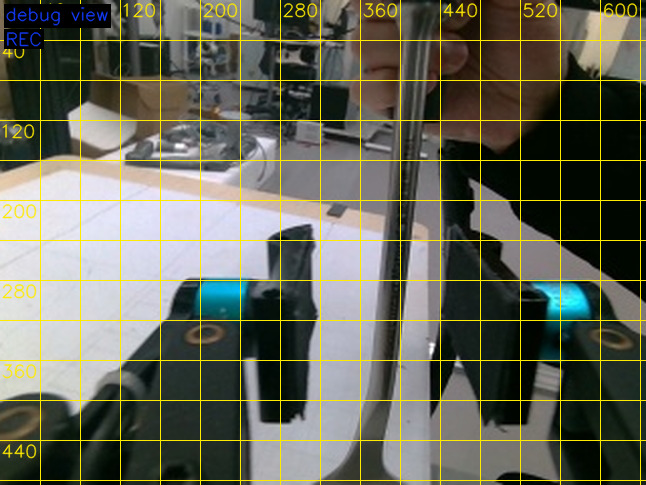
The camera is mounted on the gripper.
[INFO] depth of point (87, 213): 50.0 centimeters
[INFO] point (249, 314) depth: 8.3 centimeters
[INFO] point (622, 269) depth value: 26.0 centimeters
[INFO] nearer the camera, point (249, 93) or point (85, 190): point (85, 190)
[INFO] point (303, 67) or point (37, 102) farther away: point (303, 67)
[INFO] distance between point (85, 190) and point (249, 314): 55.6 centimeters
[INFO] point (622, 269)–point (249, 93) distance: 429.2 centimeters
